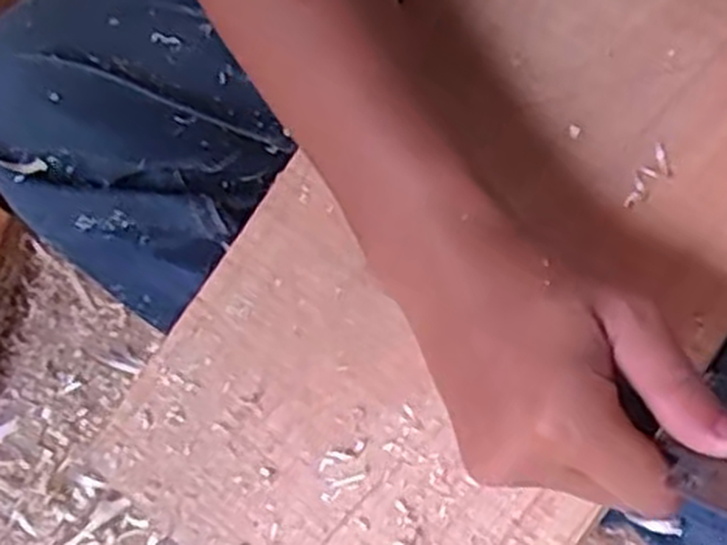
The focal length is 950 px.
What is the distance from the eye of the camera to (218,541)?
0.413 metres

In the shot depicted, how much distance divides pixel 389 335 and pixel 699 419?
0.548 feet

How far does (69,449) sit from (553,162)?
360 millimetres

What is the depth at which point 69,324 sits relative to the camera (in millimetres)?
621

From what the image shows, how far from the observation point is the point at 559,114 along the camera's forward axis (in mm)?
398

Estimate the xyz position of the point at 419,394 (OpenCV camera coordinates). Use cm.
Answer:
(2.4, 5.1, 39.4)

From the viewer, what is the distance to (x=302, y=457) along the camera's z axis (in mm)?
408

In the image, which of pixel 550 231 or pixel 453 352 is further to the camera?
pixel 550 231

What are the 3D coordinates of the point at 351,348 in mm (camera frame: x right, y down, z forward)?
(-4, 33, 412)

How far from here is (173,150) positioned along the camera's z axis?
1.458 feet

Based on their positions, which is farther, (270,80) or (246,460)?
(246,460)

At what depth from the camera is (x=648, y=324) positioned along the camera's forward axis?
281 millimetres

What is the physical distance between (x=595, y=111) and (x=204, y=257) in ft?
0.613

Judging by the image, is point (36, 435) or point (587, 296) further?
point (36, 435)

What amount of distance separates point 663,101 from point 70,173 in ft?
0.880

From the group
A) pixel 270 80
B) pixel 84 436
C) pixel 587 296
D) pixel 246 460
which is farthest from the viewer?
pixel 84 436

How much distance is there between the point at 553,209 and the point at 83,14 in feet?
0.784

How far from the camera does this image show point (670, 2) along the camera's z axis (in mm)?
391

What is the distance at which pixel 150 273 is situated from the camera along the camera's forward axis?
465mm

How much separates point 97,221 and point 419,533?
20.5 cm

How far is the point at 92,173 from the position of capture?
445 mm

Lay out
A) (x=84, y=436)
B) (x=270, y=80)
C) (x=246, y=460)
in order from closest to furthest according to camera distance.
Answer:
(x=270, y=80), (x=246, y=460), (x=84, y=436)

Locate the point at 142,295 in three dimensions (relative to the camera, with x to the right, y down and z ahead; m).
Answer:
(-0.106, 0.011, 0.485)
